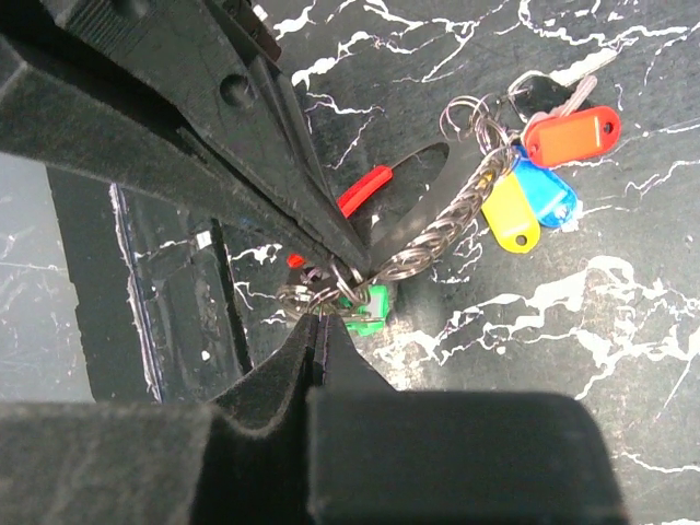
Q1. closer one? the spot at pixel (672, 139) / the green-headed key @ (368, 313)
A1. the green-headed key @ (368, 313)

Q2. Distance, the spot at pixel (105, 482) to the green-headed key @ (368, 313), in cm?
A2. 15.7 cm

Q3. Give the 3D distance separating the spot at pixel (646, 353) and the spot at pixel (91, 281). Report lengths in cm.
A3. 34.0 cm

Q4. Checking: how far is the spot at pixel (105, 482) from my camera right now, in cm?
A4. 2.9 cm

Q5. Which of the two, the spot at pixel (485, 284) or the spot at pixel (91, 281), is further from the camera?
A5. the spot at pixel (91, 281)

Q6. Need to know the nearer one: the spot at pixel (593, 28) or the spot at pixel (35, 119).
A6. the spot at pixel (35, 119)

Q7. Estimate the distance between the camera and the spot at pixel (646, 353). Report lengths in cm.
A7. 22.9 cm

